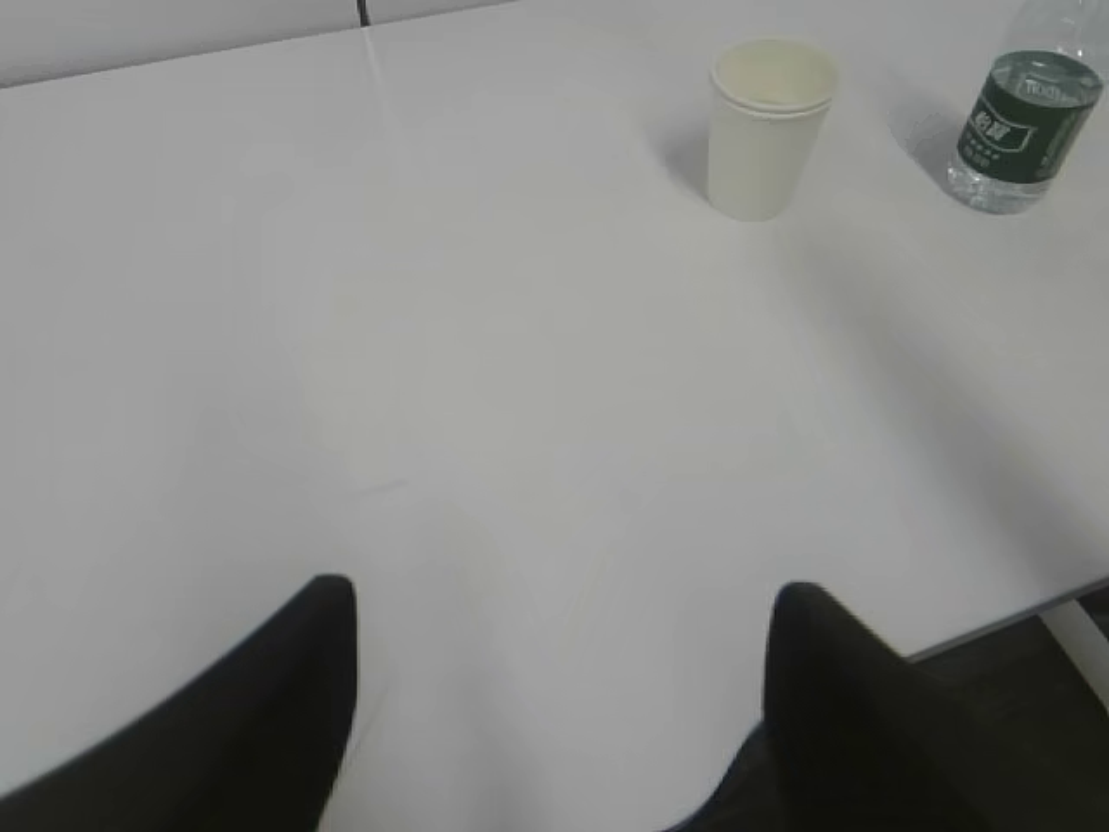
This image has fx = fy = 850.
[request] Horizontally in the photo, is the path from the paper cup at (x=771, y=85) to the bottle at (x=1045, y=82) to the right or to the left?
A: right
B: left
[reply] A
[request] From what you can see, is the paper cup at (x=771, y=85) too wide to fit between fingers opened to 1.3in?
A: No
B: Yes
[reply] B
